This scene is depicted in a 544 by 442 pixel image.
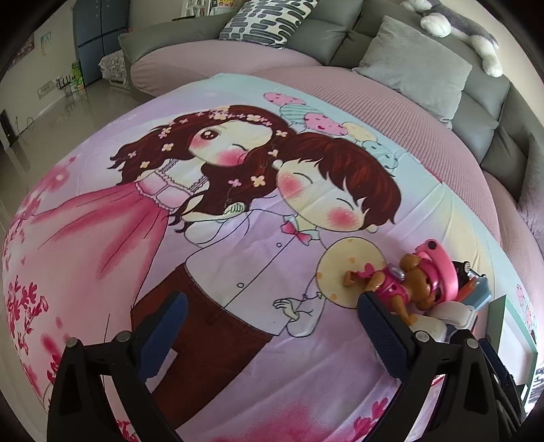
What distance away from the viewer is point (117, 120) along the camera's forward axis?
22.3 cm

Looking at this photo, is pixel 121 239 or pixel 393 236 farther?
pixel 393 236

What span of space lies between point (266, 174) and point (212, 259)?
9.5cm

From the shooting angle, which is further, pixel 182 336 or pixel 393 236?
pixel 393 236

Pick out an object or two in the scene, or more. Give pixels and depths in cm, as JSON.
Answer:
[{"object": "toy dog", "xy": [401, 289], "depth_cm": 13.0}]

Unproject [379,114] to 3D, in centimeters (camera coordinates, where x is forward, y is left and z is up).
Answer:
(35.1, -23.4, 25.8)

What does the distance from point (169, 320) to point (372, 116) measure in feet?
1.491

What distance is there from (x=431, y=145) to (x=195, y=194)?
47.9cm

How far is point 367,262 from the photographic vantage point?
164 mm

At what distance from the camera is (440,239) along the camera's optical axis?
0.611 feet

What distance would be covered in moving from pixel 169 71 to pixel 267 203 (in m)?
0.758

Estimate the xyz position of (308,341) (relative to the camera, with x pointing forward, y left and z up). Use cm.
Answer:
(12.7, -2.5, -7.3)

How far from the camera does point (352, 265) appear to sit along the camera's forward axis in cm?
16.2

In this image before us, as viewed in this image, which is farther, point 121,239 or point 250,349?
point 121,239

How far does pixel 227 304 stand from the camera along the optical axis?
0.133 metres

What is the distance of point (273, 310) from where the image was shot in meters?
0.136

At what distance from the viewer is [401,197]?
20.7 cm

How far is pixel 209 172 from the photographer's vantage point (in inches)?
7.31
